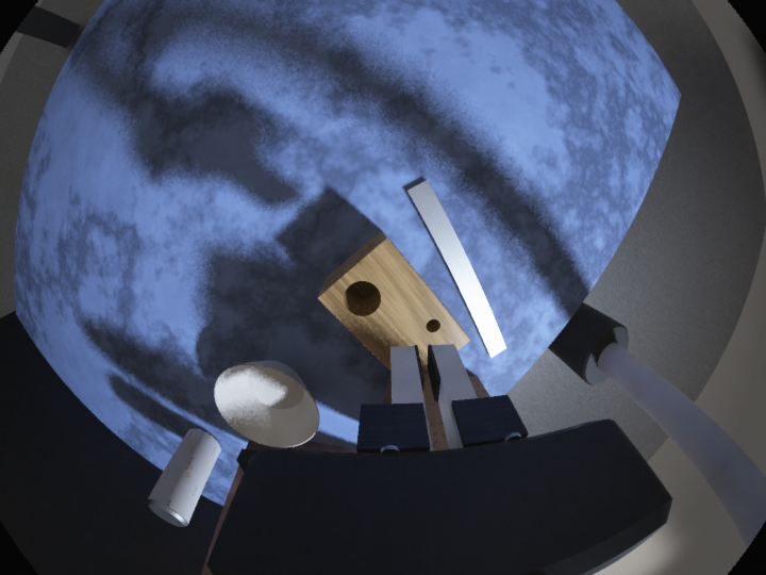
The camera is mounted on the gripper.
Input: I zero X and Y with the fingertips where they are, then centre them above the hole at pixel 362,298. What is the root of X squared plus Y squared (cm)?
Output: 3cm
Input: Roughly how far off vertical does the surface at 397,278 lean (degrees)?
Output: 90°
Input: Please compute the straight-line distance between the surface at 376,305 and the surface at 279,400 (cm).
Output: 17cm
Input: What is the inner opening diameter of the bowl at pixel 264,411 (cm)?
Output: 10cm
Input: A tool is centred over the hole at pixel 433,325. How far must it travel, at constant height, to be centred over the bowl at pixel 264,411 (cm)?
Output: 17cm
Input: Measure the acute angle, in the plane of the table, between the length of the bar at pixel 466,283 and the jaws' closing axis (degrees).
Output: 61°
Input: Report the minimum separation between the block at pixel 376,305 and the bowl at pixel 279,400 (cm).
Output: 7cm
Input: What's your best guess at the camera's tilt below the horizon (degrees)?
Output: 73°
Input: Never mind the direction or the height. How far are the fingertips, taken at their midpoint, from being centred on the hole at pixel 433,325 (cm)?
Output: 2cm
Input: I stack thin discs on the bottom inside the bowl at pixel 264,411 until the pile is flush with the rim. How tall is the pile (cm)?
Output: 4cm
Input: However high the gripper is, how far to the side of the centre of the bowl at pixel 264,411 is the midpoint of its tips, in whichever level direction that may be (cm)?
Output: 16cm
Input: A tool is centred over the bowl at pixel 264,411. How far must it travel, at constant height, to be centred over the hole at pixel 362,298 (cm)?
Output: 15cm
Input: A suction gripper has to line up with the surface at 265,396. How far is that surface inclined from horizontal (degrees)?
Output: 1°
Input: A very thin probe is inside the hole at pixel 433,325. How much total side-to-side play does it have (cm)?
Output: 1cm
